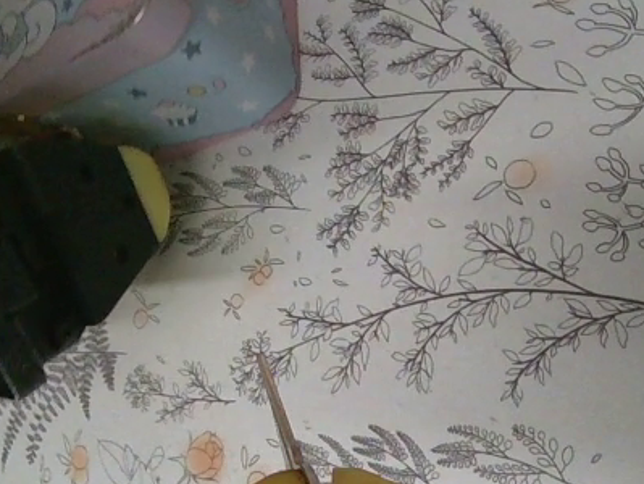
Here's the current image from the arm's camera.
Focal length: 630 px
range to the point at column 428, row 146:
20 cm
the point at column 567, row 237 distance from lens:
17 cm
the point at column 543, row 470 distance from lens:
16 cm
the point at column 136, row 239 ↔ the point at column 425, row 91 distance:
11 cm
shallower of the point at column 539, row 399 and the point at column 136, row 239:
the point at column 539, row 399
